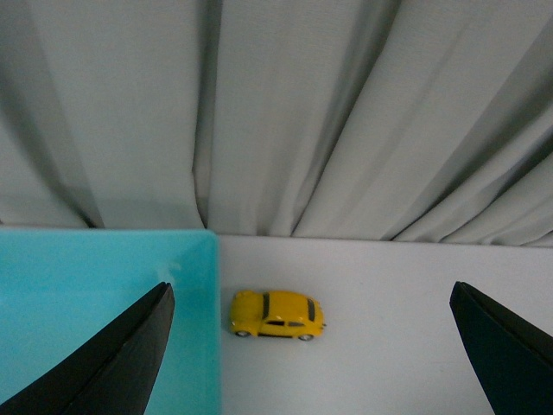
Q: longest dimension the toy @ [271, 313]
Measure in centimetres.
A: It measures roughly 10 centimetres.
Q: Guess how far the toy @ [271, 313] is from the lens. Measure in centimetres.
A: 35 centimetres, roughly.
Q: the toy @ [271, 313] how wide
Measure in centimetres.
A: 5 centimetres or so.
